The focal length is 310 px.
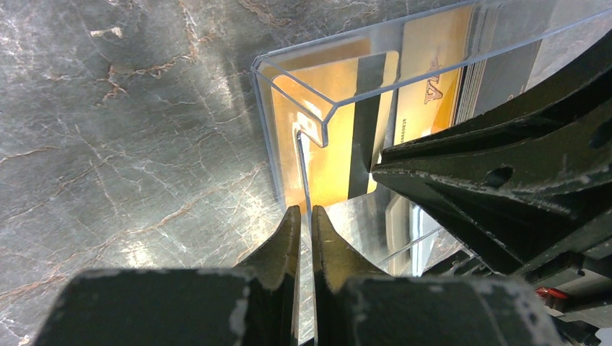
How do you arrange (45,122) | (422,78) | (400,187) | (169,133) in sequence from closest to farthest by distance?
(45,122) < (169,133) < (400,187) < (422,78)

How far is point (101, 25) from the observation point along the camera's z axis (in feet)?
0.335

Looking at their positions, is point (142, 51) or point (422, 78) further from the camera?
point (422, 78)

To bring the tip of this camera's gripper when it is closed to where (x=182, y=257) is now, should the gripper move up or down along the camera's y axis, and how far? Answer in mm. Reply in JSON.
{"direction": "down", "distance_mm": 27}

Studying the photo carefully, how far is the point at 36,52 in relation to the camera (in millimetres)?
98

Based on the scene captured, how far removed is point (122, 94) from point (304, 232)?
0.278 ft

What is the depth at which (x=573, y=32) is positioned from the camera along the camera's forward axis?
0.824 feet

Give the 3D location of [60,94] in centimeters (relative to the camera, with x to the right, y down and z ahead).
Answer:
(-8.6, -2.7, 10.6)

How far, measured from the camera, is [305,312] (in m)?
0.091

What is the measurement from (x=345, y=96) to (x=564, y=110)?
0.301 feet

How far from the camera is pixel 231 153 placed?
0.152 m

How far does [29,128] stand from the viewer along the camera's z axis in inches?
4.20

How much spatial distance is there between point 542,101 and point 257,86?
108 millimetres

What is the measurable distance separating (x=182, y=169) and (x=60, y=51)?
0.200ft

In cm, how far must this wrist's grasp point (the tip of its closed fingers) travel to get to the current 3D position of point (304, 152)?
3.4

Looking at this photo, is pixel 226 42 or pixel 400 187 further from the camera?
pixel 400 187

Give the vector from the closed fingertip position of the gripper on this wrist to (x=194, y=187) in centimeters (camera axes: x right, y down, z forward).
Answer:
(-5.5, -1.2, 0.2)

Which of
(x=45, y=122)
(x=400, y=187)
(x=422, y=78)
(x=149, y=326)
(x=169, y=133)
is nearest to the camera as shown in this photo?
(x=149, y=326)

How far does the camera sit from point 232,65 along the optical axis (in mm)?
130

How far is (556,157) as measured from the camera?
0.081 metres

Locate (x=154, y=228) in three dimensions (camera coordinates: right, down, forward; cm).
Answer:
(-7.6, 2.7, 15.2)

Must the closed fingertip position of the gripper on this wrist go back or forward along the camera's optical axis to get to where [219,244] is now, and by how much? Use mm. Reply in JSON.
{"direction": "forward", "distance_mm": 30}

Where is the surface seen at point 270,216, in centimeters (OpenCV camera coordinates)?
(-2.5, 2.5, 18.8)

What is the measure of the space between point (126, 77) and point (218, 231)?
0.091 metres

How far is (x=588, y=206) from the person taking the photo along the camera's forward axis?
0.083 m

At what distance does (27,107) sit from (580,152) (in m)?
0.163

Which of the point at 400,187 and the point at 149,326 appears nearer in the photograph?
the point at 149,326
